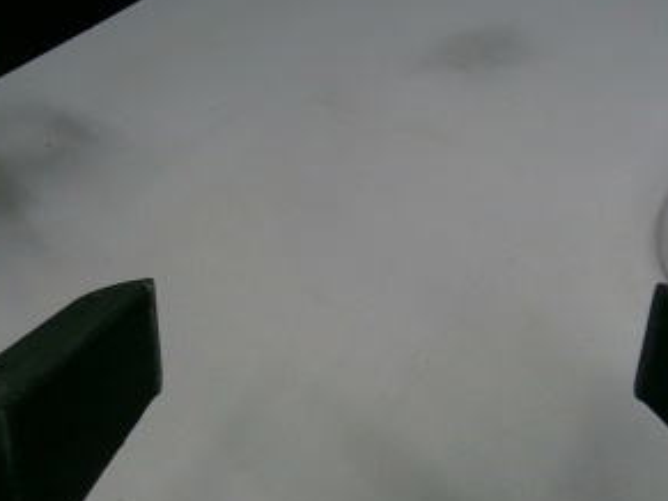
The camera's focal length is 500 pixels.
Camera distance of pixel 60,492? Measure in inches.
2.5 inches, roughly.
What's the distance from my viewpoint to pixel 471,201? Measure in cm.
Its depth is about 22.8 centimeters.
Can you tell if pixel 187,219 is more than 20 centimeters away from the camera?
Yep
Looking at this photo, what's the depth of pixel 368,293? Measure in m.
Somewhere near 0.210 meters.
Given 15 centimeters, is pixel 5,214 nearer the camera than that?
Nope
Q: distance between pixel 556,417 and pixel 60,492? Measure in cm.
Somewhere around 14.4 centimeters.
